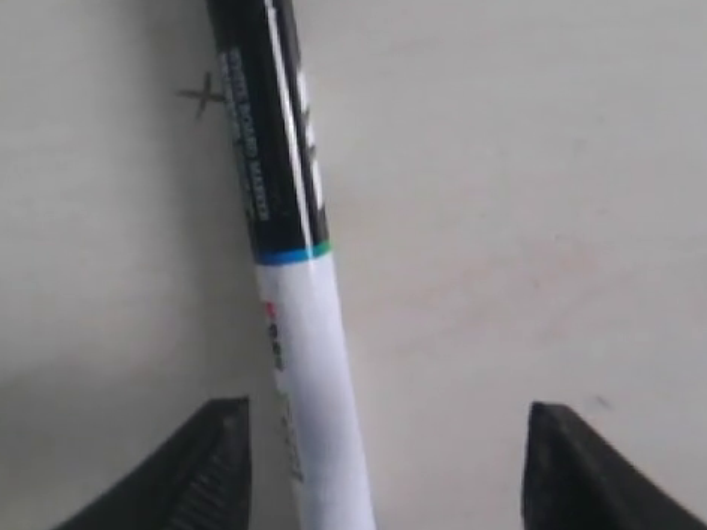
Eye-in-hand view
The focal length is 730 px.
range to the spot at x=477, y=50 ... 5.5 inches
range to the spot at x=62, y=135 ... 5.6 inches
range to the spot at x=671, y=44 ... 5.5 inches
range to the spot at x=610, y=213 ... 5.8 inches
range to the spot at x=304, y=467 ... 5.6 inches
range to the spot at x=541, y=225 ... 5.8 inches
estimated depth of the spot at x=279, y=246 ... 5.2 inches
